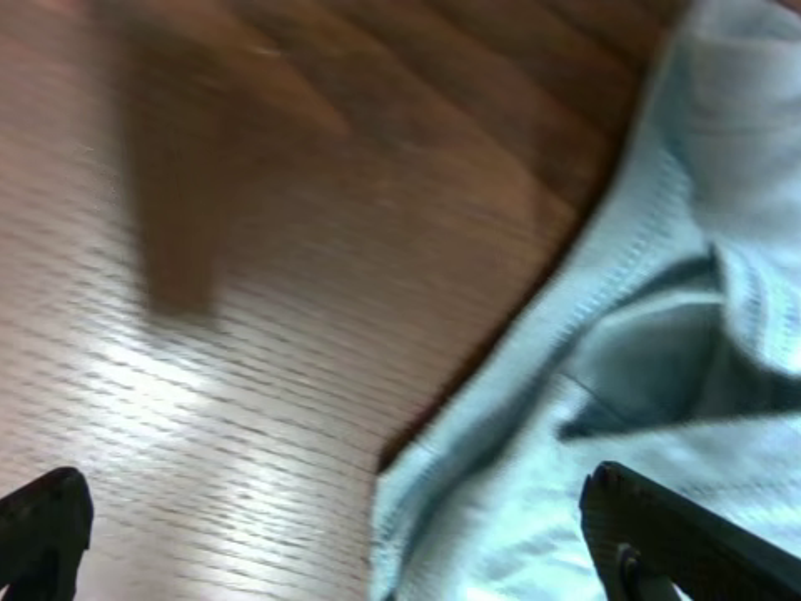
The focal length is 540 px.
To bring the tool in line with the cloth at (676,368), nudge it right.
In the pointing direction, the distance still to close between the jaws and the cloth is 5.1 centimeters.
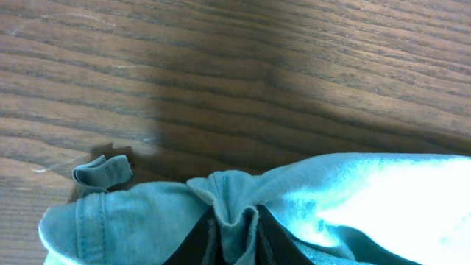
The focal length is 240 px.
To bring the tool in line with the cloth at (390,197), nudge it right.
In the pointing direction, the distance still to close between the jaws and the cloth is 3.7 centimeters.
